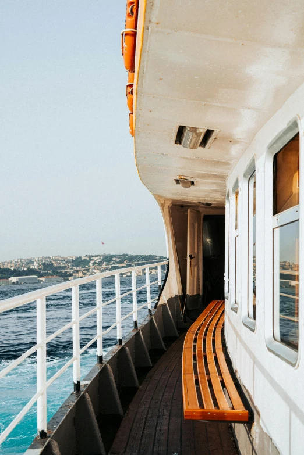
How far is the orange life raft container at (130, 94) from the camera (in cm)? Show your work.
Opposite edges: (130, 72), (129, 110)
Real size ≈ 25.1 cm
Size in the image = √((130 - 129)² + (110 - 72)²) = 38 px
Focal length ≈ 390 px
Distance from the camera = focal length × real size / size in the image = 390 × 25.1 / 38 = 257.6 cm
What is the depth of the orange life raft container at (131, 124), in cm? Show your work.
Opposite edges: (130, 111), (131, 136)
Real size ≈ 19.1 cm
Size in the image = √((131 - 130)² + (136 - 111)²) = 25 px
Distance from the camera = focal length × real size / size in the image = 390 × 19.1 / 25 = 298.0 cm
